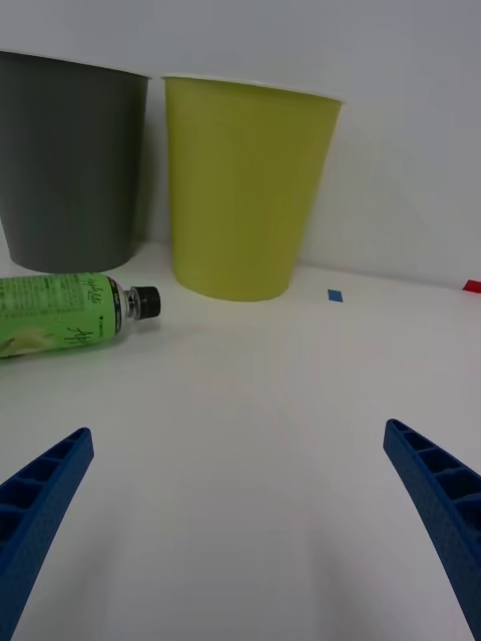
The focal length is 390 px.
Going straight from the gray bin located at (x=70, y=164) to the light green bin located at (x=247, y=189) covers 0.194 m.
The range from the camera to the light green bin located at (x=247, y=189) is 0.407 m.
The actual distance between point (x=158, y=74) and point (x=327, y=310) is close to 0.379 m.
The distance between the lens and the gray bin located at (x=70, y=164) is 0.422 m.
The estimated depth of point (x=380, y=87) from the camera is 0.495 m.
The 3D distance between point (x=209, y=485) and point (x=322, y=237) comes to 0.454 m.
